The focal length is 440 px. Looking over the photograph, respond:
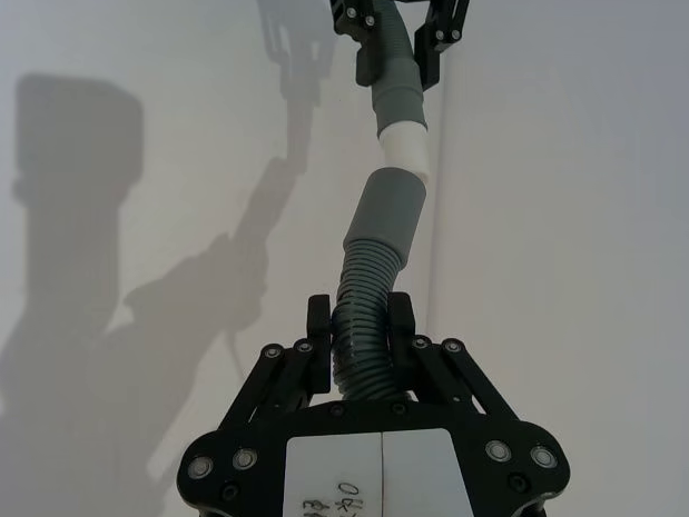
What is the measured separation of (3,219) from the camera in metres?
0.218

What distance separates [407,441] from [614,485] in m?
0.468

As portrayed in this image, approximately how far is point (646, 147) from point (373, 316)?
0.499m

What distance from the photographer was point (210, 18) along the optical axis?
1.008 feet

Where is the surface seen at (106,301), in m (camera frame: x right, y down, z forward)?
(-0.137, 0.025, 0.250)

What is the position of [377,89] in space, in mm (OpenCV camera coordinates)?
(17, -86, 222)

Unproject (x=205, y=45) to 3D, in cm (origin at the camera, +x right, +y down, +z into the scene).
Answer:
(-9.7, -14.9, 30.3)

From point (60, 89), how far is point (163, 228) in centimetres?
9.3

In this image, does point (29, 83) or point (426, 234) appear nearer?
point (29, 83)

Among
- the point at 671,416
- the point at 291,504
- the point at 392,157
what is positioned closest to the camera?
the point at 291,504

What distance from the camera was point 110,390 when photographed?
24.8cm

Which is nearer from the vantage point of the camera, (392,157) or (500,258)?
(392,157)

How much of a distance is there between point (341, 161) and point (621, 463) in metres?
0.416

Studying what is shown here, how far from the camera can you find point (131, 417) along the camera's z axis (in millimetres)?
255

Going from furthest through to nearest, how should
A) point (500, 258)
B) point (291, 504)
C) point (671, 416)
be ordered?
point (500, 258) > point (671, 416) > point (291, 504)

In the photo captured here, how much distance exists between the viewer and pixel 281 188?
346 millimetres

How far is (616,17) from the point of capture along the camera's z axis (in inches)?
21.56

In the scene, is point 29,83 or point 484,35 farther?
point 484,35

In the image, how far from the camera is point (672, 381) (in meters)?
0.432

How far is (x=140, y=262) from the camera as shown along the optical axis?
0.870 feet

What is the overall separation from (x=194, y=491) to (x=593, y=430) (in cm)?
49.6

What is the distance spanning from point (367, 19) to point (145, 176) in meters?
0.160

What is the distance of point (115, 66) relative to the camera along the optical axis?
25.9cm
